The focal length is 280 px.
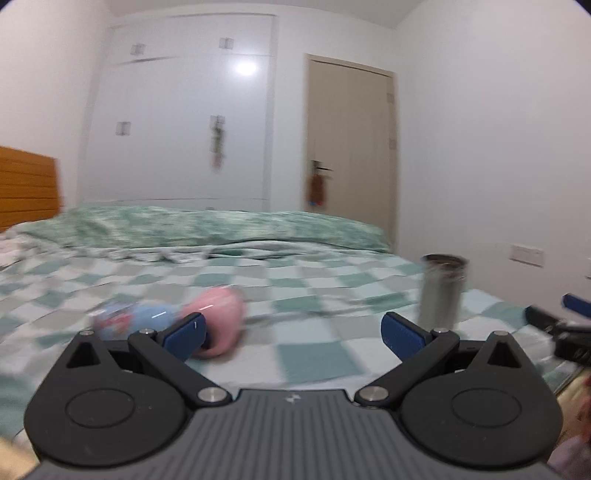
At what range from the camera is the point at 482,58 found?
1214mm

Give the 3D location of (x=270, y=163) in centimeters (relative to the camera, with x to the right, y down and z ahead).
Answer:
(-20.3, -67.8, 219.9)

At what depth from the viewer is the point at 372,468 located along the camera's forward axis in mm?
38

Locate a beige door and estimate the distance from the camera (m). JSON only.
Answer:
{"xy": [351, 144], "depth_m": 2.308}

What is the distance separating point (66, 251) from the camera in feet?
2.593

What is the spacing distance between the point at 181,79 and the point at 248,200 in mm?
1272

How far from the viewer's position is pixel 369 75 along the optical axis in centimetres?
224.9

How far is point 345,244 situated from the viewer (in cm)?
112.4

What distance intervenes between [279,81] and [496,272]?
224.4 cm

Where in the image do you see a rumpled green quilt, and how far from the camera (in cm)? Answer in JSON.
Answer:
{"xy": [207, 225], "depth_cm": 108.1}

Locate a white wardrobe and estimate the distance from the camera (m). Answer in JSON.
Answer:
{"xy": [181, 122], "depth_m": 2.005}

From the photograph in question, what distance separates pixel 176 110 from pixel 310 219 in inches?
66.42

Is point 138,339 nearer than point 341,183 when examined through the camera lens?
Yes

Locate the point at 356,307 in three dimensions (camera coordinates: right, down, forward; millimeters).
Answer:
(124, 127, 545)

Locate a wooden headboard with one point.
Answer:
(26, 185)

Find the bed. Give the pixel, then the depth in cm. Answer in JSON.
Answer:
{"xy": [314, 355], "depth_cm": 36.3}

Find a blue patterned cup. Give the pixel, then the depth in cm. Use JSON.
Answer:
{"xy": [133, 319], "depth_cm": 29.0}

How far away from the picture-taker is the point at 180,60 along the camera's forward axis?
1906 mm

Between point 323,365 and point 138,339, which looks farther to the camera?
point 323,365

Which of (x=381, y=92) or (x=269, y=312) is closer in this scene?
(x=269, y=312)

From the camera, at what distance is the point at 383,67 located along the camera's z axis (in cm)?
226.2

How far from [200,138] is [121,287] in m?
1.812

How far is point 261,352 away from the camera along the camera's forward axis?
1.195ft
